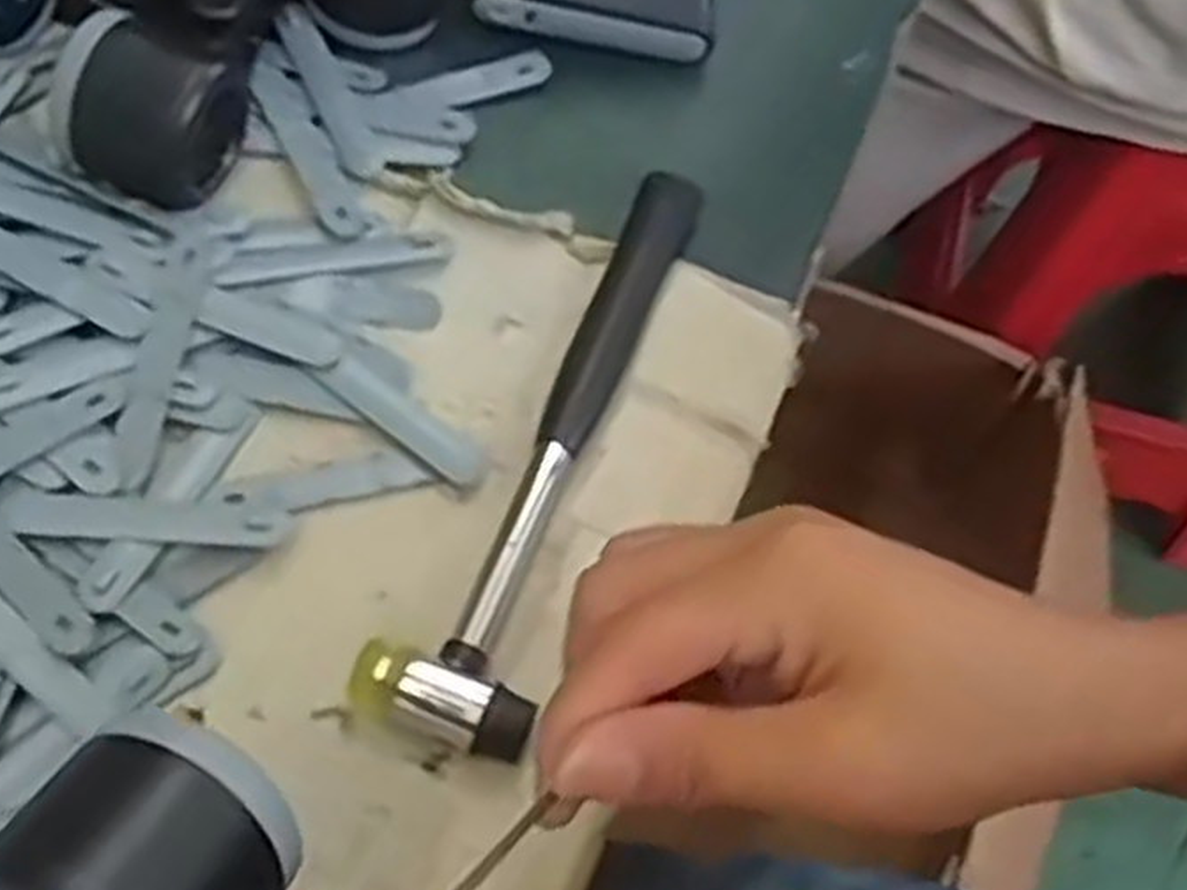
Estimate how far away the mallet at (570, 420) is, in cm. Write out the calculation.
Edge pixels: (652, 173), (465, 753)
Physical span ≈ 21.6 cm
Apparent span = √((652 − 465)² + (753 − 173)²) = 609 px
Focal length ≈ 1320 px
Distance = focal length × physical span ÷ apparent span = 1320 × 21.6 ÷ 609 = 46.8 cm
